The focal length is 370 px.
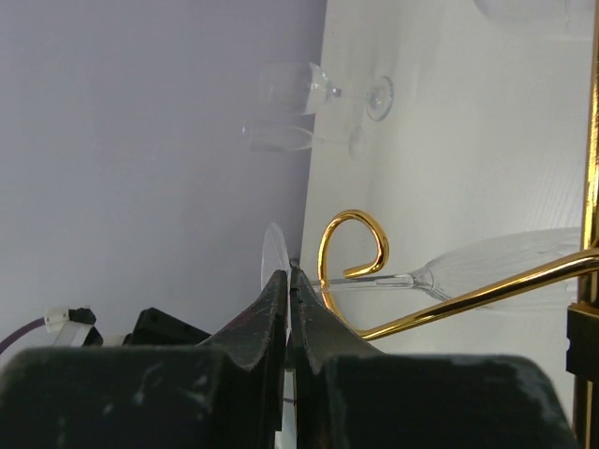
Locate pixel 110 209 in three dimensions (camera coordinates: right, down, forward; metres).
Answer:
(-0.407, -0.040, 0.788)

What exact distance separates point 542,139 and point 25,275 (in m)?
0.932

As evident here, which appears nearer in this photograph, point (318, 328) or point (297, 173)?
point (318, 328)

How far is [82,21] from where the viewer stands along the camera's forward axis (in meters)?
0.668

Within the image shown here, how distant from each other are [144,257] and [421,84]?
0.685m

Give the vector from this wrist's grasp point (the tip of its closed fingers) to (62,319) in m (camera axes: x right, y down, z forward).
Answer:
(-0.196, 0.057, 0.156)

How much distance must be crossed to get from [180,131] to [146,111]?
76 mm

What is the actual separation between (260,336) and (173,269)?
0.860 m

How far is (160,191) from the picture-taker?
2.675ft

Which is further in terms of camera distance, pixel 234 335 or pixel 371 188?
pixel 371 188

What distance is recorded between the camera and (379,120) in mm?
599

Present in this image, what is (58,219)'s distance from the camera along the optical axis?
0.756 m

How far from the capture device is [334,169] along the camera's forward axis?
29.55 inches

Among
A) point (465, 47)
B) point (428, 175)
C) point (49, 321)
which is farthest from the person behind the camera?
point (428, 175)

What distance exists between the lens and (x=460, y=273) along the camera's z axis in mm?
449

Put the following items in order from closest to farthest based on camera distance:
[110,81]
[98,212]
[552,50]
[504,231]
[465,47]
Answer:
1. [552,50]
2. [504,231]
3. [465,47]
4. [110,81]
5. [98,212]

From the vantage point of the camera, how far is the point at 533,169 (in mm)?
360

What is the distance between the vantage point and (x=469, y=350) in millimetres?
439

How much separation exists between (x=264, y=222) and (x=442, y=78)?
567mm

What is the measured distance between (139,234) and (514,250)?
737 mm

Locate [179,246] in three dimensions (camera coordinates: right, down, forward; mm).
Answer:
(-286, 45, 871)

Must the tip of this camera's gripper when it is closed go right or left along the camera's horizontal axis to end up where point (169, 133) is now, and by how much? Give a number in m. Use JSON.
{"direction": "left", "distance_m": 0.274}

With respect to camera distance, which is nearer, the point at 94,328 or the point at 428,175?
the point at 94,328

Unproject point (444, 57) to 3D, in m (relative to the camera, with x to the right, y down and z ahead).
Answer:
(0.186, -0.218, 0.467)

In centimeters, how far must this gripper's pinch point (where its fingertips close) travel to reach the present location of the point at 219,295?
84.6

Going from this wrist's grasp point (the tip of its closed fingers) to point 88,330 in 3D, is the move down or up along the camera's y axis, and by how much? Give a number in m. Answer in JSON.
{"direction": "down", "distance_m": 0.068}

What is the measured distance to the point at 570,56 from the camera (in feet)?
1.070
